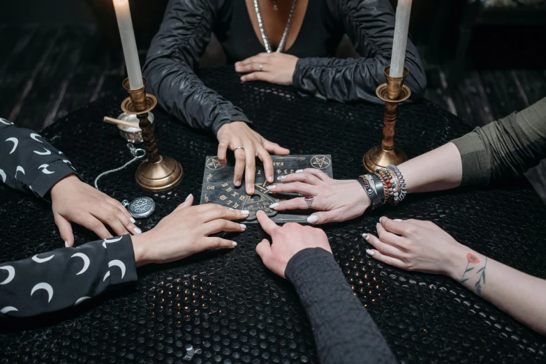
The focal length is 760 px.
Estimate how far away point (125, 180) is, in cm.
110.2
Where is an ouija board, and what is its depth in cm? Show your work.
Pixel: (261, 194)
Opposite edges: (201, 192), (332, 176)
Apparent span = sqrt((332 - 201)**2 + (192 - 176)**2) = 132 px
Real span ~ 18.9 cm
Depth = focal length * real span / apparent span = 760 * 18.9 / 132 = 108.8 cm
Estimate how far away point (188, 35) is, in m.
1.285
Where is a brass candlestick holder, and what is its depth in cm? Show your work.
Pixel: (155, 162)
Opposite edges: (128, 79), (165, 190)
Apparent span = sqrt((165 - 128)**2 + (190 - 79)**2) = 117 px
Real span ~ 16.8 cm
Depth = focal length * real span / apparent span = 760 * 16.8 / 117 = 109.1 cm
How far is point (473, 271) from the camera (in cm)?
94.3
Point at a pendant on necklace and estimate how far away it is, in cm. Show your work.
Pixel: (139, 207)
Opposite edges: (121, 203), (155, 208)
Apparent span = sqrt((155 - 121)**2 + (208 - 203)**2) = 34 px
Real span ~ 4.7 cm
Depth = focal length * real span / apparent span = 760 * 4.7 / 34 = 105.1 cm
